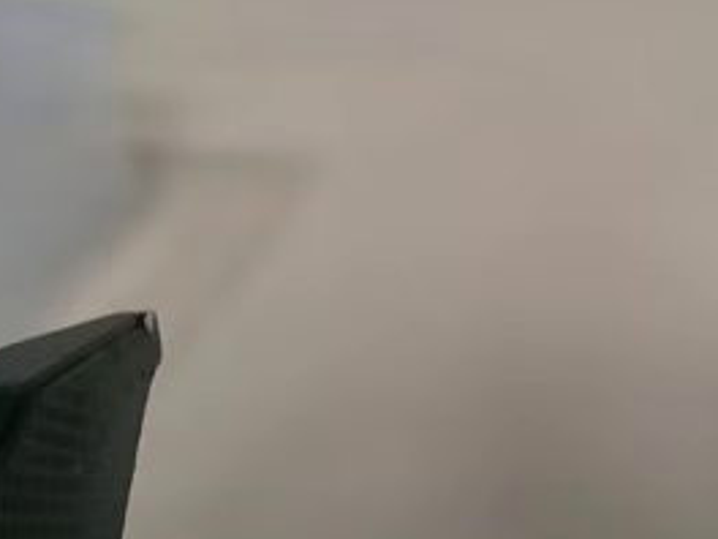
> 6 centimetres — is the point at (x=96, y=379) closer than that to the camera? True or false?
False.
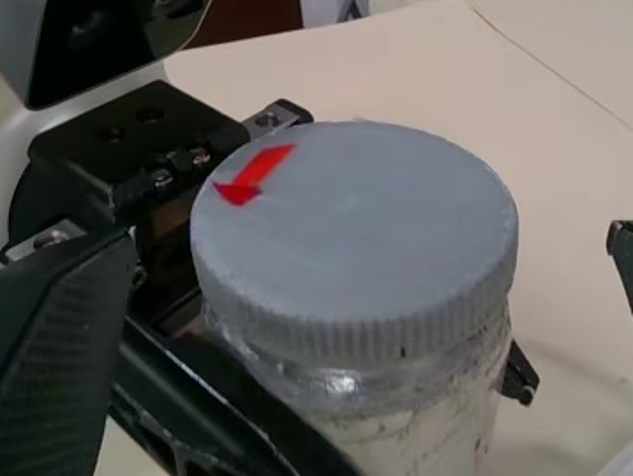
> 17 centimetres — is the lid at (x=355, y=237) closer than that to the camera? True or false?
True.
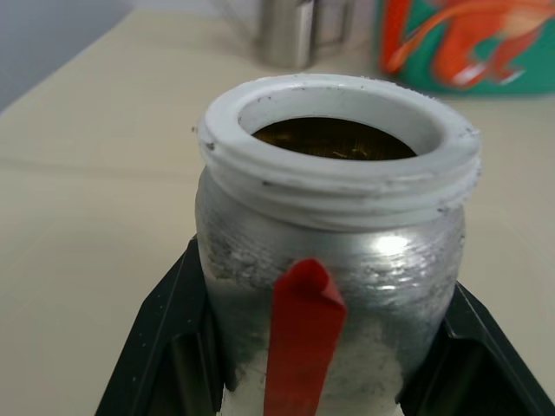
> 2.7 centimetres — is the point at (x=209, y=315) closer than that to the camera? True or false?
False.
